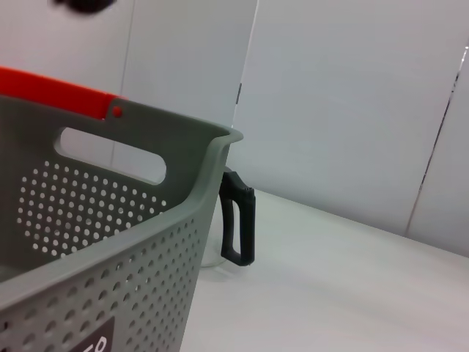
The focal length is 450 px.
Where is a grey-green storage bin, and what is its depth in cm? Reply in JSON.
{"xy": [82, 292], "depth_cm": 18.1}
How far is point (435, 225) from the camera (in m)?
0.84
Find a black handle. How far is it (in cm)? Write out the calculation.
Position in the image: (233, 190)
Opposite edges: (237, 174), (237, 265)
Apparent size = 265 - 174 = 91 px
True size ≈ 10.7 cm
Depth = focal length * true size / apparent size = 450 * 10.7 / 91 = 52.9 cm
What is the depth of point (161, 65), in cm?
65.8
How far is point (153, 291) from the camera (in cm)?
25.2
